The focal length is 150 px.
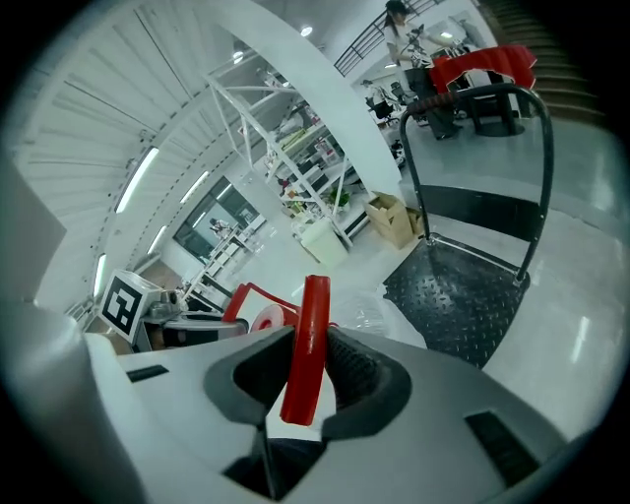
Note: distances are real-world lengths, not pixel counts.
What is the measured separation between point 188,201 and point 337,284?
5955 mm

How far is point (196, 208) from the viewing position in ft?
14.499

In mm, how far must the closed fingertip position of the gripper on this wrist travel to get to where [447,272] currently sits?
785

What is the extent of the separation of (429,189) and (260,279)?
99.08 inches

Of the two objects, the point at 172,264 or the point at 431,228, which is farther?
the point at 172,264

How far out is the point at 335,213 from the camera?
4.127 feet

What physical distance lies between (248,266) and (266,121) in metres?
2.997

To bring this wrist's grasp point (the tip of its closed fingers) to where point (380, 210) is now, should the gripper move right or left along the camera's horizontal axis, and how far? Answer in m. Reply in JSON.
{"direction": "right", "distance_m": 0.468}

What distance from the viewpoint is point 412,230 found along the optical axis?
1.003m

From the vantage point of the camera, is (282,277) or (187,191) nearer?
(282,277)

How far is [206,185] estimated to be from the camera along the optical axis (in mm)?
4390

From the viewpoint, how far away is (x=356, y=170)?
3.698ft

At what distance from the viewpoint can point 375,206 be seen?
1182 mm

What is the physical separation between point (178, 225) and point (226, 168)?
2768mm

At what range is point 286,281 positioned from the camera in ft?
6.121

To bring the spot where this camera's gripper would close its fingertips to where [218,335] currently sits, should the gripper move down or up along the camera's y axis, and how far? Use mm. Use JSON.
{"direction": "down", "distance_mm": 51}

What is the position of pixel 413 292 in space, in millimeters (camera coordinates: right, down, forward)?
(495, 175, 620)

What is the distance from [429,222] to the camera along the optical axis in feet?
3.205

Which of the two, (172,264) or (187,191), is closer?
(187,191)

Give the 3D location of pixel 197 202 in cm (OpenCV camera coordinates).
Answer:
(-404.9, -193.7, 435.3)

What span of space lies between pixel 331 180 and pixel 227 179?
5.288m

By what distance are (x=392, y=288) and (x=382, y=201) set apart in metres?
0.754

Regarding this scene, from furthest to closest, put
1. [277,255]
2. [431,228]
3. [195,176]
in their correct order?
[195,176], [277,255], [431,228]

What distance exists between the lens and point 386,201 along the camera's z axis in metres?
1.041

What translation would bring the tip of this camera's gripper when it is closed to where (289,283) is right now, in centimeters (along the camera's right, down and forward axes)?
(-25.5, 27.4, 169.2)

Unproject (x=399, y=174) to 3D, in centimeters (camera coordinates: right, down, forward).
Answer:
(74.4, -69.3, 105.4)

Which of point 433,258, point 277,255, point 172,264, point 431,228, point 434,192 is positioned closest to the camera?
point 434,192
